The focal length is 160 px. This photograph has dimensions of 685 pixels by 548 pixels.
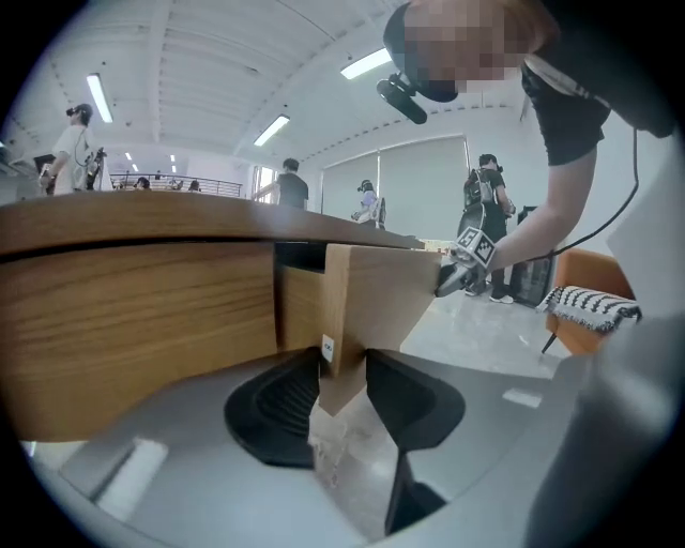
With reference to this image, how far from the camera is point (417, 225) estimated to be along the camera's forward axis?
2712mm

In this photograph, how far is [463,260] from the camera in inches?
13.62

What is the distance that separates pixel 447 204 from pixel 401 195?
88.0cm

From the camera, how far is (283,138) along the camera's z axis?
3023 mm

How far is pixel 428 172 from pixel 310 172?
123.94 inches

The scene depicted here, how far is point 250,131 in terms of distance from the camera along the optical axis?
8.339ft

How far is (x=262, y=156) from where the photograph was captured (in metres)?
3.617

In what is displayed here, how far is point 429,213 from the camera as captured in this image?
2.555 meters

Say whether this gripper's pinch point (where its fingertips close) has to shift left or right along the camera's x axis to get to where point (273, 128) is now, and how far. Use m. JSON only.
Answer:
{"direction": "left", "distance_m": 1.250}

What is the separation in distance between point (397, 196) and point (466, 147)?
1.560 meters

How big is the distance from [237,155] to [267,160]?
852 millimetres

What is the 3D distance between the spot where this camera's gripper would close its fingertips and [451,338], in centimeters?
92.6

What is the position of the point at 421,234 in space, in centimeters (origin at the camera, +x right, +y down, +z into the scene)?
(143.5, -65.5, 270.3)

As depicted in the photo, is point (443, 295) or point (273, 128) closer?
point (443, 295)

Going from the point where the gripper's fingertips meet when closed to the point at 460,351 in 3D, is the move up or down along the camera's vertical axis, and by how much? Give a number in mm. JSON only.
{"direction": "down", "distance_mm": 338}

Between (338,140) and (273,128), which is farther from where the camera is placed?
(338,140)

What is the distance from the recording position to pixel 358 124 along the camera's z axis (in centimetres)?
261.6

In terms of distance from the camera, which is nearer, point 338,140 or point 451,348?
point 451,348

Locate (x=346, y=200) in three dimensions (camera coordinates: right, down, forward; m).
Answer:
(0.112, -1.704, 3.704)

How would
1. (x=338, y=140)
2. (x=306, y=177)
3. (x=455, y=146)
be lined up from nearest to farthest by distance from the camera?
(x=455, y=146), (x=338, y=140), (x=306, y=177)

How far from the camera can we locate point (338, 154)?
353.6 cm

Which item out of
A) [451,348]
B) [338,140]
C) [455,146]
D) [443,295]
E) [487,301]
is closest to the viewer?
[443,295]

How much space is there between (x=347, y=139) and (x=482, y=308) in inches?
162.94

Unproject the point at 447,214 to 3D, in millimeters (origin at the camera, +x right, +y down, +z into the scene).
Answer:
(1794, -957, 2357)

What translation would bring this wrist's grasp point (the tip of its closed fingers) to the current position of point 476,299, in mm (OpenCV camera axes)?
(1436, 247, 1306)

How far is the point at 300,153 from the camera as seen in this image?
3782mm

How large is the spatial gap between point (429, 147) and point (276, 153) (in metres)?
3.767
